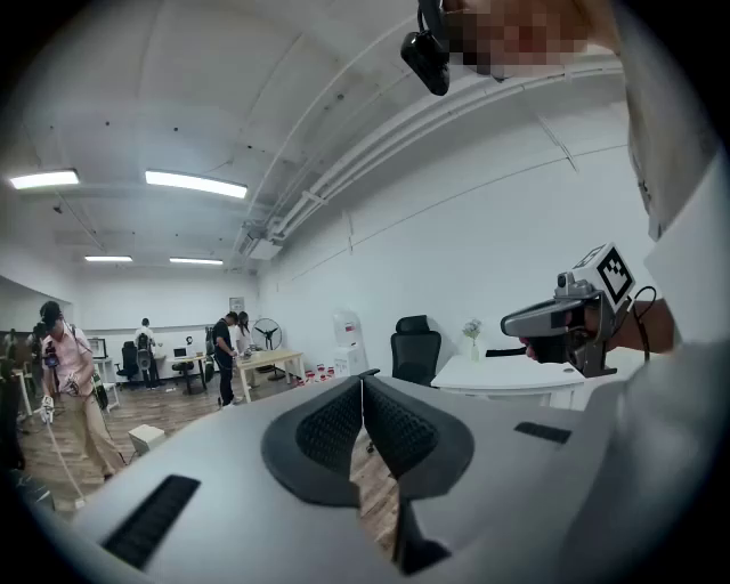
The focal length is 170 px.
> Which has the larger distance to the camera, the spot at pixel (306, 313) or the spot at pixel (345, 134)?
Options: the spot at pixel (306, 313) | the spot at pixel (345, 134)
the spot at pixel (306, 313)
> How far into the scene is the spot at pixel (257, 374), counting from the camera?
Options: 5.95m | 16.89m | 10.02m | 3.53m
3.53m
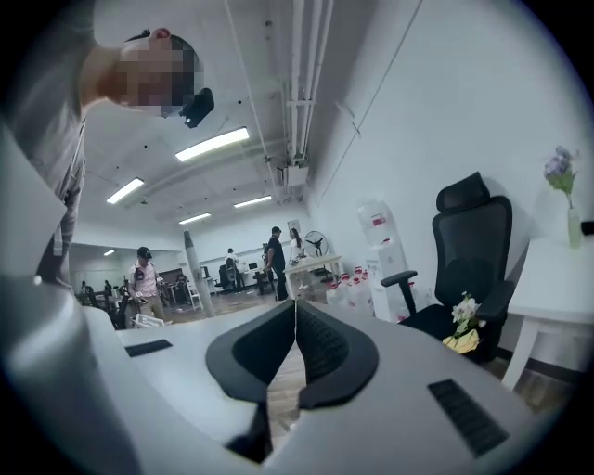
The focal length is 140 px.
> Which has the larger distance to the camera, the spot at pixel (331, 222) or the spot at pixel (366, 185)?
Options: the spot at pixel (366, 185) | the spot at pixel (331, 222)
the spot at pixel (331, 222)
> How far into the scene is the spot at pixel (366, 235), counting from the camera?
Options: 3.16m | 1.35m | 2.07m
1.35m
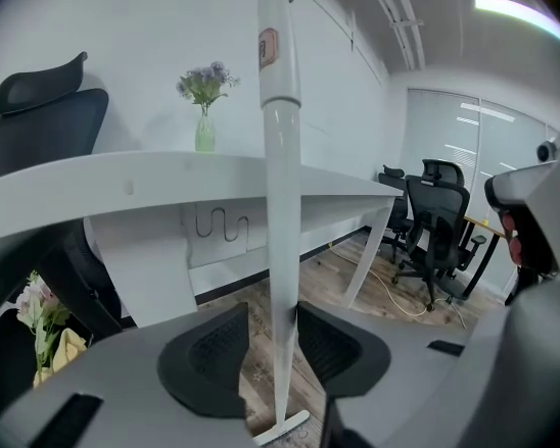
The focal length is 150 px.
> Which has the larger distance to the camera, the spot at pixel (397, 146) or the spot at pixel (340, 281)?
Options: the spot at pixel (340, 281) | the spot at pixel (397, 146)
the spot at pixel (397, 146)
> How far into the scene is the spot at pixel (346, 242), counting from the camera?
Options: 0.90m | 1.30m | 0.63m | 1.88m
1.88m
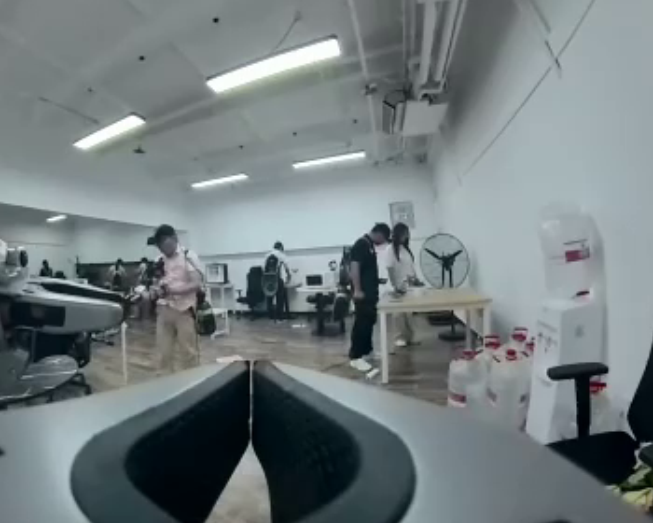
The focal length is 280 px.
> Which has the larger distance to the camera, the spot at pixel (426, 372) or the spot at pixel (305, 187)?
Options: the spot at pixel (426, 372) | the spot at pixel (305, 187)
the spot at pixel (305, 187)
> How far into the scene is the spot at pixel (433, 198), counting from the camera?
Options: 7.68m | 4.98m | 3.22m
4.98m
